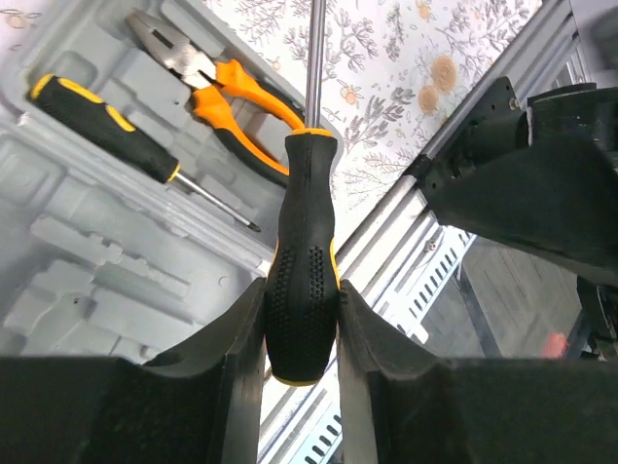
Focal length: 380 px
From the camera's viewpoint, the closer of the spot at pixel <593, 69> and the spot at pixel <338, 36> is the spot at pixel <338, 36>.
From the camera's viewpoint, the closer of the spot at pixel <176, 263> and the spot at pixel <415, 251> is the spot at pixel <176, 263>.
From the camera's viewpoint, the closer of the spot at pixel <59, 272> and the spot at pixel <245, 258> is the spot at pixel <59, 272>.
